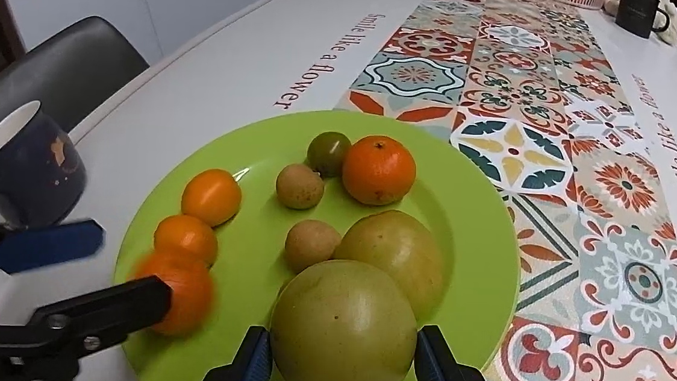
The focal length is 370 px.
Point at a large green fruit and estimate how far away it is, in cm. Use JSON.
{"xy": [344, 332], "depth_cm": 9.8}
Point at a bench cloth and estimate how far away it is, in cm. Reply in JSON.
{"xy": [229, 61], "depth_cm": 38.9}
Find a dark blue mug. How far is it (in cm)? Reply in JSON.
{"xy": [31, 166], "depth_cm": 19.7}
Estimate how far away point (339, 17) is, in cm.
46.0
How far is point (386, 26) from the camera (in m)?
0.42
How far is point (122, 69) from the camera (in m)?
0.41
